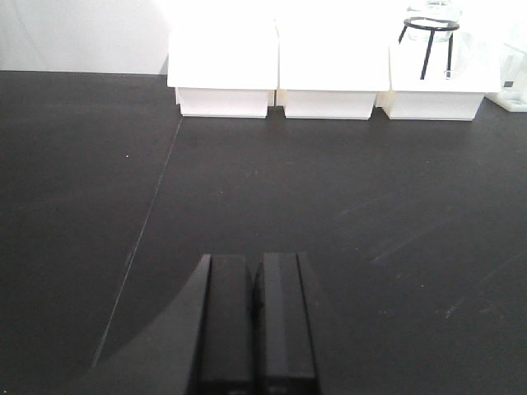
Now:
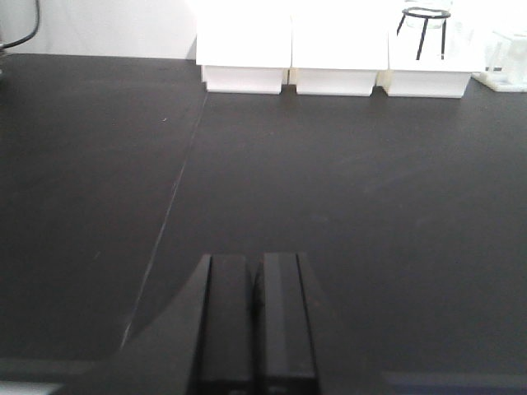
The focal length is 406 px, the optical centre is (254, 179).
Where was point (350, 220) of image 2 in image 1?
[360, 306]
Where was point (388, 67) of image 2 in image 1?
[389, 88]
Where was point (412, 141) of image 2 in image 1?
[424, 181]
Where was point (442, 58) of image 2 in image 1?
[448, 74]
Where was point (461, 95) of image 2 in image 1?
[472, 118]
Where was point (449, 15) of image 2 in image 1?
[457, 26]
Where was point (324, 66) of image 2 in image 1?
[316, 87]
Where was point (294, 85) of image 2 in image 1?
[282, 108]
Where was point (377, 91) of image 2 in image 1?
[377, 114]
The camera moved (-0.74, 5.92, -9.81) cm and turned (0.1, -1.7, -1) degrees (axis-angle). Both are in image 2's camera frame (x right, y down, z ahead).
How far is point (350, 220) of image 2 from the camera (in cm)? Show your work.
Match in image 1: (360, 306)
Lens distortion: small
Corrected for the turn = (360, 306) rotated by (-0.1, 1.7, 1) degrees = (371, 310)
Parallax in y = 310 - 220 = 90 px
Pixels from centre = 310 - 179 = 131 px
Depth = (focal length · move down - pixels from centre · move ahead) / parallax = (406 · 5.92 - 131 · (-9.81)) / 90 = (2403.52 - (-1285.11)) / 90 = 3688.63 / 90 = 41.0 cm
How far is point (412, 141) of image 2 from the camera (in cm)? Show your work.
Match in image 1: (424, 181)
Lens distortion: small
Corrected for the turn = (424, 181) rotated by (-0.1, 1.7, 1) degrees = (438, 185)
Parallax in y = 185 - 141 = 44 px
Pixels from centre = 185 - 179 = 6 px
Depth = (focal length · move down - pixels from centre · move ahead) / parallax = (406 · 5.92 - 6 · (-9.81)) / 44 = (2403.52 - (-58.86)) / 44 = 2462.38 / 44 = 56.0 cm
